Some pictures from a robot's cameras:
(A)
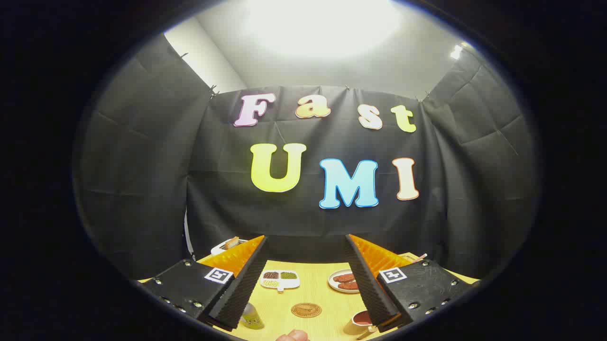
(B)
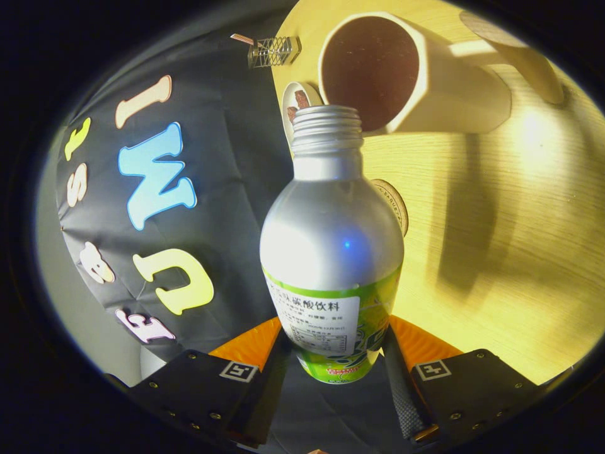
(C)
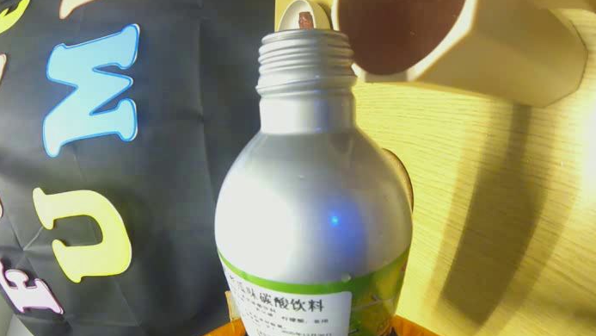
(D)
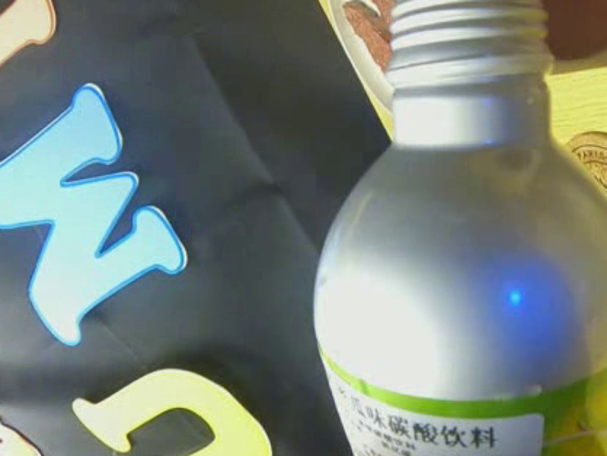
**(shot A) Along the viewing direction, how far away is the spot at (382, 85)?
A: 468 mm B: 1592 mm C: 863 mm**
B

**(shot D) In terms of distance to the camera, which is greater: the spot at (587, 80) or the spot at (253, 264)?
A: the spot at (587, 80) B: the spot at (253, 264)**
B

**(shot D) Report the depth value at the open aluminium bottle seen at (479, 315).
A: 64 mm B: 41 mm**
A

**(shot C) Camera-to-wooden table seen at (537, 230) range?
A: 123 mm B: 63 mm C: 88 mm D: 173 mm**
A

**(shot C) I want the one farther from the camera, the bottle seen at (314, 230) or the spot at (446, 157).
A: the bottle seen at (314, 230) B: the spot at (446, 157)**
B

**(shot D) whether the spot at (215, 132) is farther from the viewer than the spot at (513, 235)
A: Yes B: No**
A

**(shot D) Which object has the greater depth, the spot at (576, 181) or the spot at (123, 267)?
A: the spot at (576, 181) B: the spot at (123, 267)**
B

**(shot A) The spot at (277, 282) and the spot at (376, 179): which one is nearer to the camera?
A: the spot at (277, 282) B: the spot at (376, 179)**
A

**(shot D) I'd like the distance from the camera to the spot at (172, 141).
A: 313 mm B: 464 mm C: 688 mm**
C

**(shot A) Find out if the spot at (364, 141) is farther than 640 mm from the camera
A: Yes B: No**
A

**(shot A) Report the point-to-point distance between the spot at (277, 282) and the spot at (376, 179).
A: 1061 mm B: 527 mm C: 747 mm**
C

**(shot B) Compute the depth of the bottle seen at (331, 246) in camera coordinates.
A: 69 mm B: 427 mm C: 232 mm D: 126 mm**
A

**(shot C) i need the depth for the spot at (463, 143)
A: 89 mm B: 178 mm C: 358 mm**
B

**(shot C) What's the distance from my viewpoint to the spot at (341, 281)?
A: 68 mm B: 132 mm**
A

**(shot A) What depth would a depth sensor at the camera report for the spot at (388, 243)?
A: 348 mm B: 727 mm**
B

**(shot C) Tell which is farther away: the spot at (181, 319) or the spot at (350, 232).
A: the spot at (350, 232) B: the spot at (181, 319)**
B

